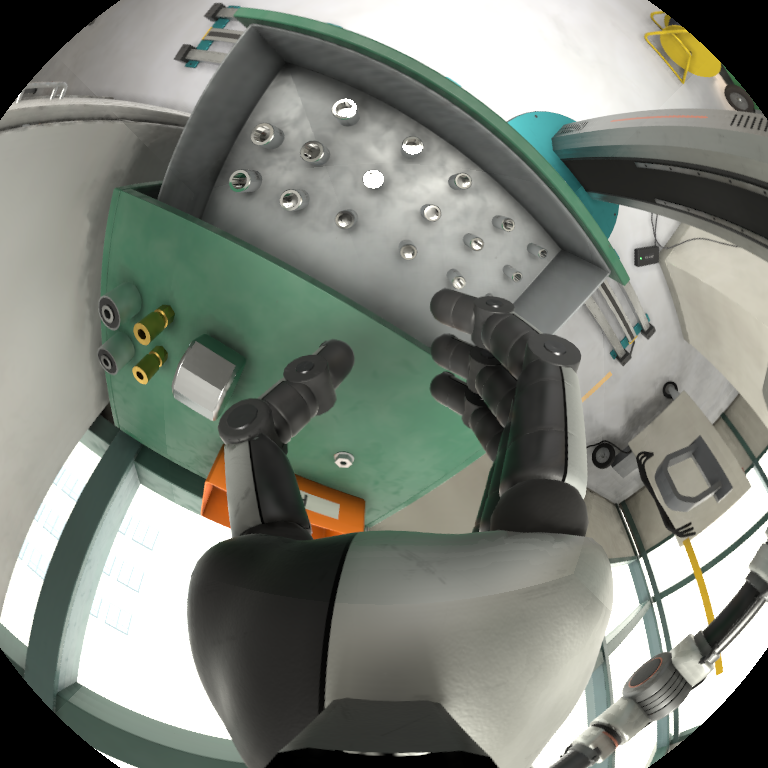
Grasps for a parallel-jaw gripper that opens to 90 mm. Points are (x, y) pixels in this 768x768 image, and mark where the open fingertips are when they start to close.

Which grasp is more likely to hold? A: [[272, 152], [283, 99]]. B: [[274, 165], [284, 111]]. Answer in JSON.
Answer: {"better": "B", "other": "blocked"}

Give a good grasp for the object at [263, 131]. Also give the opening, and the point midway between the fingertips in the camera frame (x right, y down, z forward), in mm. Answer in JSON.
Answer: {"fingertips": [[261, 154], [282, 120]], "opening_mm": 51, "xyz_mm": [-136, -297, 226]}

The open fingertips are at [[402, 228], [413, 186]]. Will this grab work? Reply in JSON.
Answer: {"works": false, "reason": "slips"}

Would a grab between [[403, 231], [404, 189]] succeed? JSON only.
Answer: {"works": false, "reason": "misses"}

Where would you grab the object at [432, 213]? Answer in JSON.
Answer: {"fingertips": [[422, 226], [434, 196]]}

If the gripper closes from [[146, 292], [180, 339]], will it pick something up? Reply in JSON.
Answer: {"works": true}

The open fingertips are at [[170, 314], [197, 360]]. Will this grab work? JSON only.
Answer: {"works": false, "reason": "finger_hits_object"}

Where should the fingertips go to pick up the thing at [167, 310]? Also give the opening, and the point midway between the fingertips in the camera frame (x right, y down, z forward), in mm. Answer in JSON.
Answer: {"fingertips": [[149, 301], [171, 336]], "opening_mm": 45, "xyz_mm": [-225, -65, 214]}

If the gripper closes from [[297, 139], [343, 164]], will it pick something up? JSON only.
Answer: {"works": true}

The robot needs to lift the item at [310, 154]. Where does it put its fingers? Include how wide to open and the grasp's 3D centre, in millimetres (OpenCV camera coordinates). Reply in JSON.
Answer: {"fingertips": [[306, 170], [329, 139]], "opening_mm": 48, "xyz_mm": [-78, -270, 247]}

